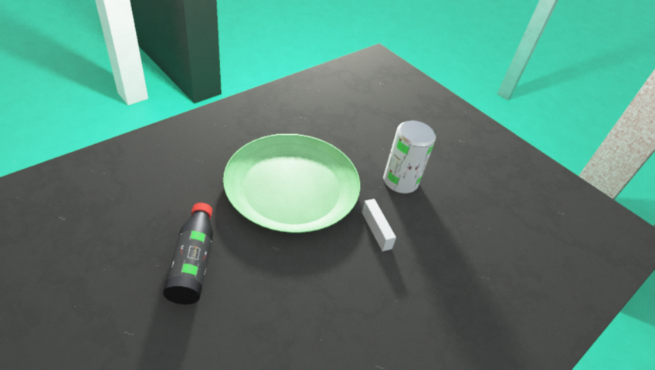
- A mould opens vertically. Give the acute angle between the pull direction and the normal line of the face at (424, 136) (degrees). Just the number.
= 0
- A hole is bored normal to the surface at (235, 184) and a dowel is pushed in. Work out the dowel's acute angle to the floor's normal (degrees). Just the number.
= 27
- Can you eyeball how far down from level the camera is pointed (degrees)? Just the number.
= 46
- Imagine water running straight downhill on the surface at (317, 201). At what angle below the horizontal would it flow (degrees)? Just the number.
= 0
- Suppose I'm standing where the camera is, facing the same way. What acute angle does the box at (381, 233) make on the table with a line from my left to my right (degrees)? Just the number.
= 70
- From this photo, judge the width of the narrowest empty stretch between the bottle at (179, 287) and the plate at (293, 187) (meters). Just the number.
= 0.03
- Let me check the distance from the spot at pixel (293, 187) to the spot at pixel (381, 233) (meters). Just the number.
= 0.18
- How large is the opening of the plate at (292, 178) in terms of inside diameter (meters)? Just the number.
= 0.23
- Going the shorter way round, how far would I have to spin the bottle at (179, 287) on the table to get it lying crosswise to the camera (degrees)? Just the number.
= 90
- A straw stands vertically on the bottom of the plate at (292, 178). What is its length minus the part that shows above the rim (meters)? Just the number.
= 0.02
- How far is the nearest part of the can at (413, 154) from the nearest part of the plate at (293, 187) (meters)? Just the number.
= 0.05
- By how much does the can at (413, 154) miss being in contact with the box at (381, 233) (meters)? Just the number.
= 0.07
